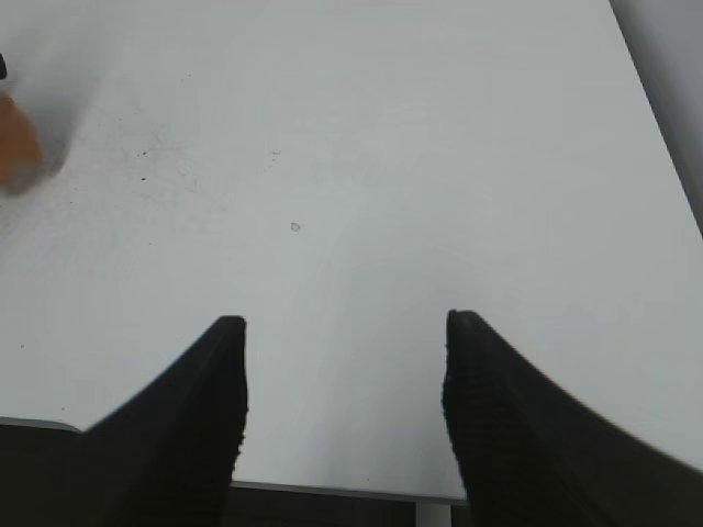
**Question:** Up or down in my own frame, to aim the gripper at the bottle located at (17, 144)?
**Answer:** It's down.

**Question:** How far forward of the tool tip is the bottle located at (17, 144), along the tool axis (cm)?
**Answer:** About 31.0 centimetres.

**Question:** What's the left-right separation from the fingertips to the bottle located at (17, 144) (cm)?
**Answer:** Maybe 24.4 centimetres to the left.

